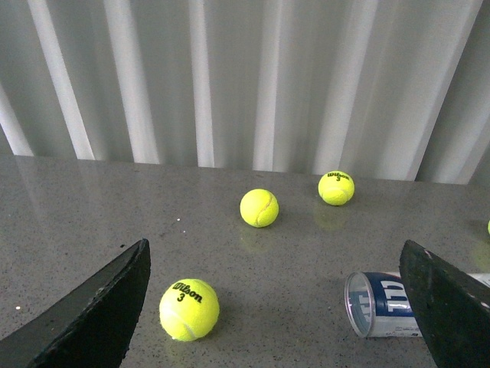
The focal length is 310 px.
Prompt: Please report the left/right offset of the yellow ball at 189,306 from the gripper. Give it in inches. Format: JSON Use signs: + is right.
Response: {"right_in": -2.6}

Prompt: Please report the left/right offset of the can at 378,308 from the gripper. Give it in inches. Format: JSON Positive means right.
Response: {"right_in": 5.3}

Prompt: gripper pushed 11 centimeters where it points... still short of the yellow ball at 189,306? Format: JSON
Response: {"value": true}

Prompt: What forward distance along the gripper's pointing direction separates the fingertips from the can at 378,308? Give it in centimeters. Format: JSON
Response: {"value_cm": 13.8}

